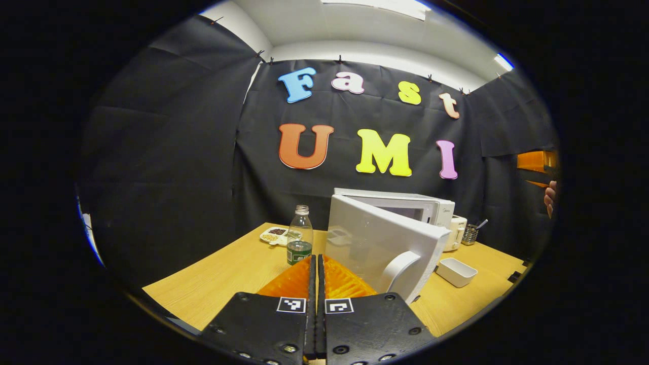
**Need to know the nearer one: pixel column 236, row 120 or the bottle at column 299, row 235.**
The bottle at column 299, row 235 is nearer.

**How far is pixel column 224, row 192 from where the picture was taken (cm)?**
Around 83.0 cm.

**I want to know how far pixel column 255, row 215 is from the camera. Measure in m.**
0.877 m.

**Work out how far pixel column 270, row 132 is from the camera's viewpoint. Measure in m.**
It's roughly 0.873 m from the lens.

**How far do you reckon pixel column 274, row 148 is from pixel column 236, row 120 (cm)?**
It's about 36.2 cm.

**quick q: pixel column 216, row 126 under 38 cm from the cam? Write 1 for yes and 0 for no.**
0

